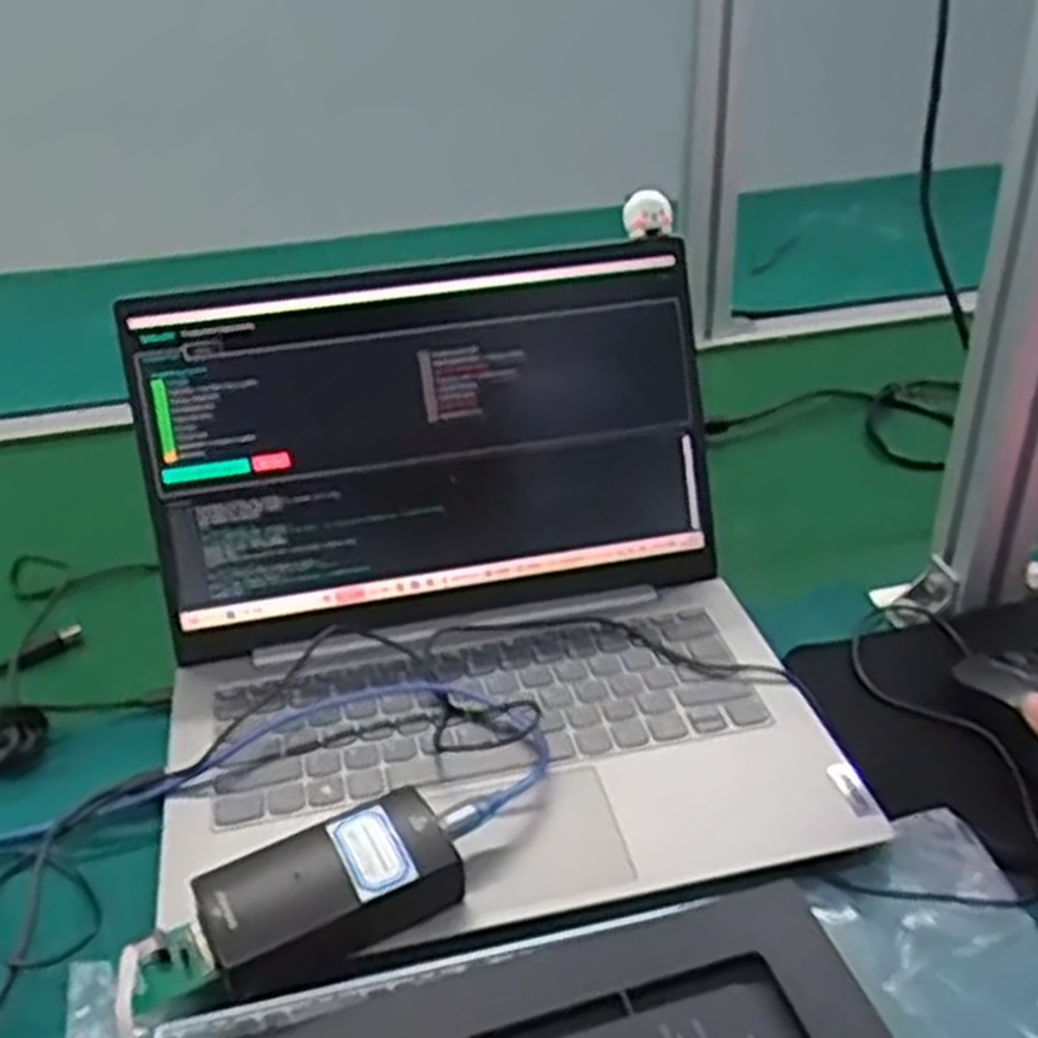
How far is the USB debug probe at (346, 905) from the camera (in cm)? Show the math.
Edges: (209, 949), (453, 843)
Actual size ≈ 11.1 cm
Size in pixels = sqrt((453 - 209)^2 + (949 - 843)^2) = 266 px
Focal length ≈ 1110 px
Depth = focal length * actual size / size in pixels = 1110 * 11.1 / 266 = 46.3 cm
